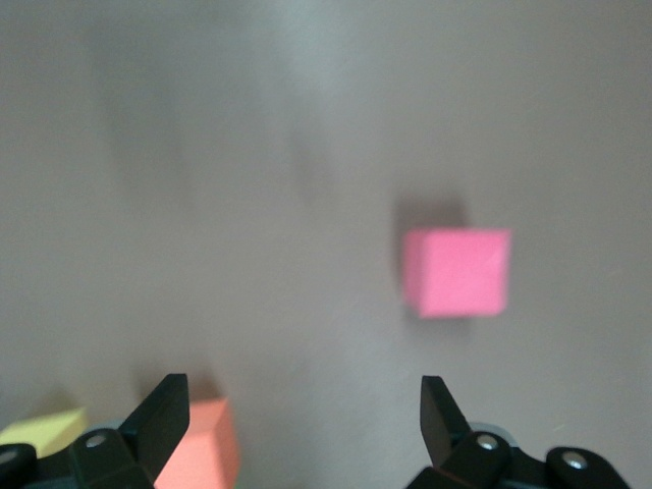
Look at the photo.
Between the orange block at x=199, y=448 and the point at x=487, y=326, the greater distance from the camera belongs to the point at x=487, y=326.
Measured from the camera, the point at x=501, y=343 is 35.1 cm away.
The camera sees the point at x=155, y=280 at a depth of 32.6 cm.
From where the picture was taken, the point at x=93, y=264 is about 32.1 cm away.
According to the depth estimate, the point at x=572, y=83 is 33.7 cm from the camera.
